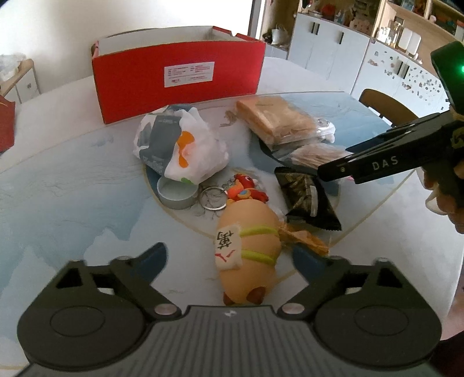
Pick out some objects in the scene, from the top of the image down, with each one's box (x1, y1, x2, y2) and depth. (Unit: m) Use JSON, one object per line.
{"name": "white cabinet", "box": [288, 14, 369, 93], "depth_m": 1.683}
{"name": "red cardboard box", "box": [92, 26, 265, 124], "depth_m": 0.247}
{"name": "white plastic bag", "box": [271, 26, 289, 45], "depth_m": 2.288}
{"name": "white cabinet", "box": [265, 44, 288, 59], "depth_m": 2.439}
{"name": "brown wooden chair", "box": [359, 89, 418, 127], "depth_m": 0.529}
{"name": "packaged bread", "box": [236, 96, 318, 150], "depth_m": 0.260}
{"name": "white plastic bag", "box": [134, 105, 229, 184], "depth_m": 0.193}
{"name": "packaged bread", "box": [290, 142, 351, 169], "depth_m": 0.236}
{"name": "black snack packet", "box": [274, 167, 342, 231], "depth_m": 0.186}
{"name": "orange plush toy", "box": [227, 174, 269, 204], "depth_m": 0.214}
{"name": "orange candy wrapper", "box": [279, 223, 329, 256], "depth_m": 0.177}

